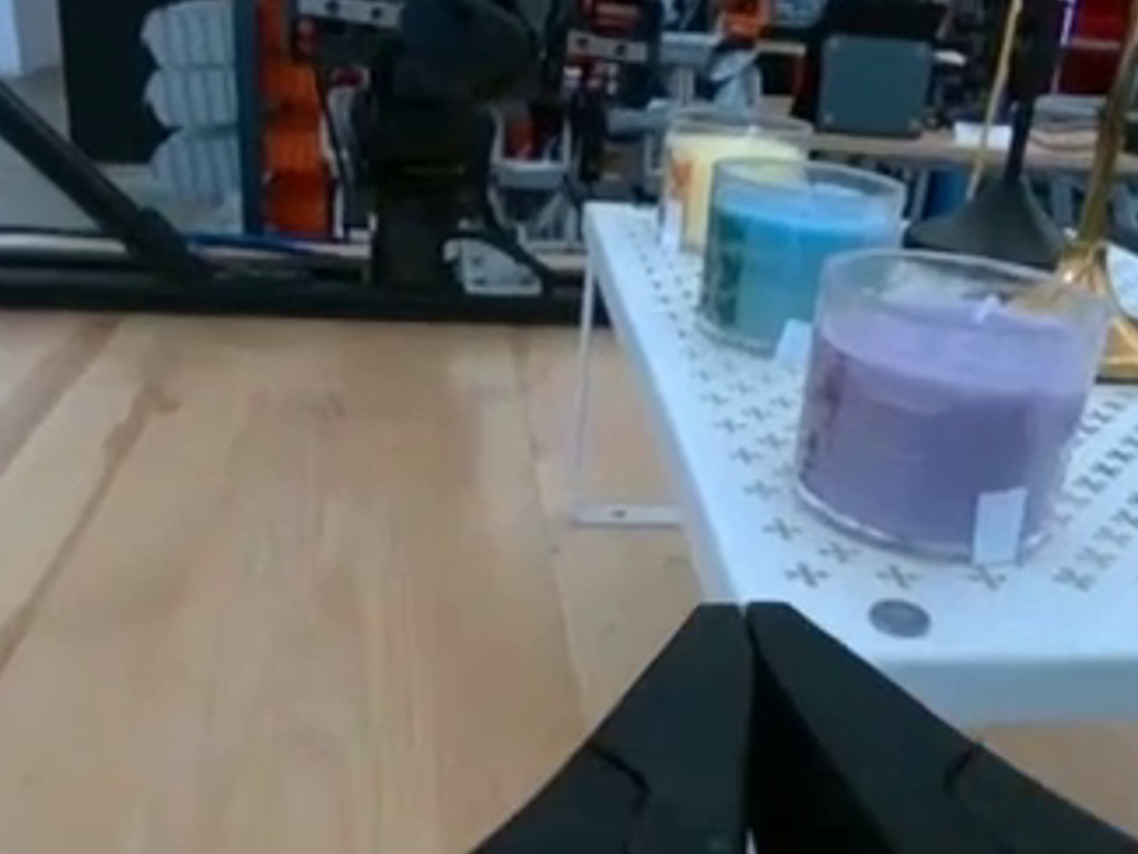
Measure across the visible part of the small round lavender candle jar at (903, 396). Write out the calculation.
Real span ~ 4.6 cm
Opposite edges: (806, 377), (1074, 431)
Span in the image = sqrt((1074 - 806)**2 + (431 - 377)**2) = 273 px
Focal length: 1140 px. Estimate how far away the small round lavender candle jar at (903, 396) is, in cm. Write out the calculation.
Distance = focal length * real span / span in the image = 1140 * 4.6 / 273 = 19.2 cm
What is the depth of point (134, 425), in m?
0.556
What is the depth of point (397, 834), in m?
0.316
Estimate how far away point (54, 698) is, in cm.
35.9
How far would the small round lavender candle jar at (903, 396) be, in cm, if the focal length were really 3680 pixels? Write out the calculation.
Distance = focal length * real span / span in the image = 3680 * 4.6 / 273 = 62.0 cm
